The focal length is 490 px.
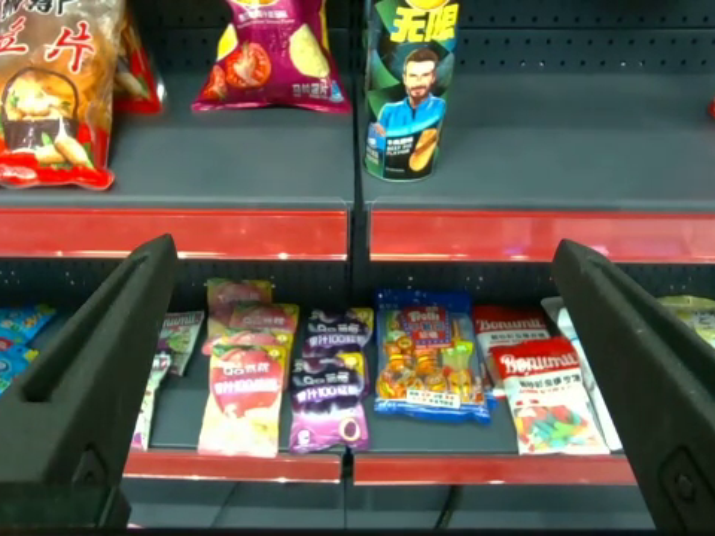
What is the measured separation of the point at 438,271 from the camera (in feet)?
2.79

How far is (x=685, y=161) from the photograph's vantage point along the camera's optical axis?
0.46 metres

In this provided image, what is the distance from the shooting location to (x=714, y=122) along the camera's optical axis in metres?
0.53

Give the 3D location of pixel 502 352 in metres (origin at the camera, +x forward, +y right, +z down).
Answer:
(0.758, 0.220, 0.128)

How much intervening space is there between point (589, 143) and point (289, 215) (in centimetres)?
30.6

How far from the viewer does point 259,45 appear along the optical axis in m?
0.48

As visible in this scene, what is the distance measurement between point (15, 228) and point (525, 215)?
0.42 meters

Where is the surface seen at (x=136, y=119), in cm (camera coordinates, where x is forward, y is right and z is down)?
(51.2, -23.6, -15.8)

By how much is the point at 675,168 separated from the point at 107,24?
0.53 metres

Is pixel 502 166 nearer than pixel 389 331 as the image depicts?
Yes

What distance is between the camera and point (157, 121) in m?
0.51

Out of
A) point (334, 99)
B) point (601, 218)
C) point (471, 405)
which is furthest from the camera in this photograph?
point (471, 405)

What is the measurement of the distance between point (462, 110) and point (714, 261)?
0.897 ft

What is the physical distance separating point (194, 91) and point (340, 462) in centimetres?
50.7

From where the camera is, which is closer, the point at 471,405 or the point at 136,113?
the point at 136,113

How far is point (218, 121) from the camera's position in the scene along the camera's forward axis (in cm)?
51.1

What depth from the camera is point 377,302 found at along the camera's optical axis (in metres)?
0.82

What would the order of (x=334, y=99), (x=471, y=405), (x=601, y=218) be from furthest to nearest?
(x=471, y=405)
(x=334, y=99)
(x=601, y=218)

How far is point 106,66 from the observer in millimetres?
437

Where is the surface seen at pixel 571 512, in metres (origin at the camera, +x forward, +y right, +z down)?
(1.023, 0.438, 0.505)

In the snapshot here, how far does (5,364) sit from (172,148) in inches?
21.89

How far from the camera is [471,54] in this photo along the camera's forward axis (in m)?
0.61
